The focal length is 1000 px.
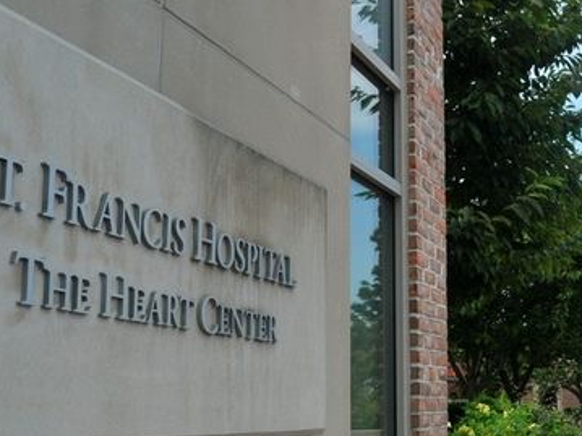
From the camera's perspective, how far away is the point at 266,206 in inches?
135

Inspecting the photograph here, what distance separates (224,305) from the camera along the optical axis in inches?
121

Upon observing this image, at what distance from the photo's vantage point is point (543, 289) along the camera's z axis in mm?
19941

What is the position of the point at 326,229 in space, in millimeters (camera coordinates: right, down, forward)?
(146, 46, 4053)

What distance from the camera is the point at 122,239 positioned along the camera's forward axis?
2.61 m

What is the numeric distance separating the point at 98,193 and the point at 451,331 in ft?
40.8

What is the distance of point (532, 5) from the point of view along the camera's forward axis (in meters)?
8.69

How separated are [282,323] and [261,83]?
2.88 feet

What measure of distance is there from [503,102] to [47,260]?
6690mm

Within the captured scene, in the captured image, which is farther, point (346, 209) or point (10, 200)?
point (346, 209)

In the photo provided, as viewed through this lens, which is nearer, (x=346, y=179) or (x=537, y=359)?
(x=346, y=179)

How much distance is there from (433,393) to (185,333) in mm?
2988

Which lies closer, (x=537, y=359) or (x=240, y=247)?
(x=240, y=247)

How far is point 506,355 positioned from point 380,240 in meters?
15.9

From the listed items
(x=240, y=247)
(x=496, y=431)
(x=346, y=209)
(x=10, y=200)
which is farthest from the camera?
(x=496, y=431)

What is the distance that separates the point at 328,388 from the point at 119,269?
5.34 feet

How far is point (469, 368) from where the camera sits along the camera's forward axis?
1843cm

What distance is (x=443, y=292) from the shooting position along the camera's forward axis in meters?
5.85

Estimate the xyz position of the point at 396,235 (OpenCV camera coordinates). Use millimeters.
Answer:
(576, 97, 5418)

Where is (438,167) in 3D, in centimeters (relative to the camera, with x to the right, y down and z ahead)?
(89, -30, 594)

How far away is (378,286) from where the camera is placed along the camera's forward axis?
5.20 meters

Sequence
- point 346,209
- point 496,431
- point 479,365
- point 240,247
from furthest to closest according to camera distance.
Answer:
point 479,365
point 496,431
point 346,209
point 240,247

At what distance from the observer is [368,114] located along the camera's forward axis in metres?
5.33
